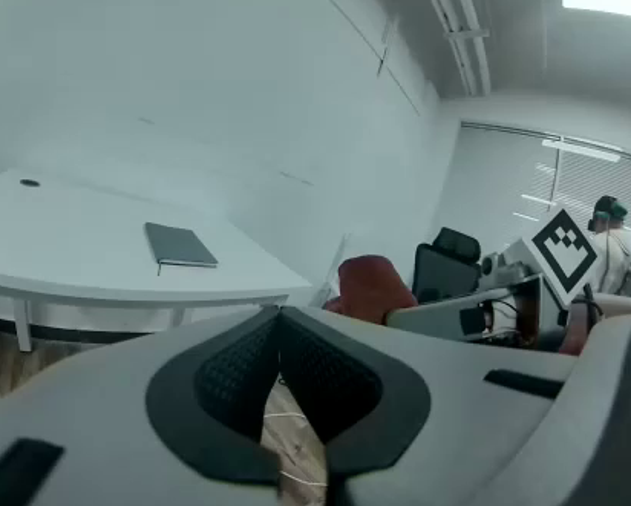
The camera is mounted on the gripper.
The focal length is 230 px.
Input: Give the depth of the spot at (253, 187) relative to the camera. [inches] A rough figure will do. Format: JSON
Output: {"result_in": 44}
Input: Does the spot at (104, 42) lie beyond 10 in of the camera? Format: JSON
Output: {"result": true}
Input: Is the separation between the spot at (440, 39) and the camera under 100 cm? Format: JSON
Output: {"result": false}
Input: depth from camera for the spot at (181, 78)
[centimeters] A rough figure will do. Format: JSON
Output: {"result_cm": 65}
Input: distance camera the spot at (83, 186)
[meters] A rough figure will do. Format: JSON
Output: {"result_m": 0.58}
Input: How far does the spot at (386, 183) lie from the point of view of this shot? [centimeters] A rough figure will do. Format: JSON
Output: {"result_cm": 210}
